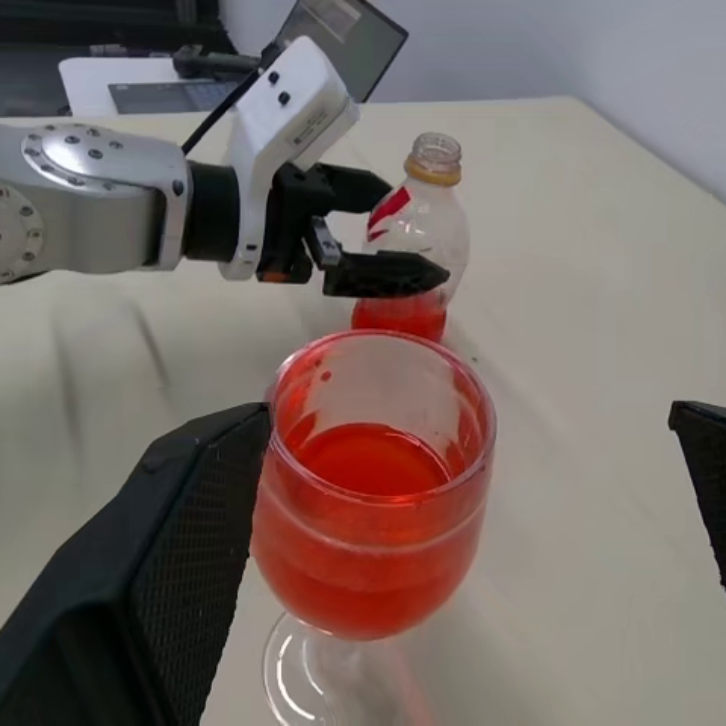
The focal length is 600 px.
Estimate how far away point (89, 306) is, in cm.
39.4
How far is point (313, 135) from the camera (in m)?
0.264
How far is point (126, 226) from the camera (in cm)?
26.6
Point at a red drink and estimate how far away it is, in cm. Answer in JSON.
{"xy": [369, 499], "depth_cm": 14.2}
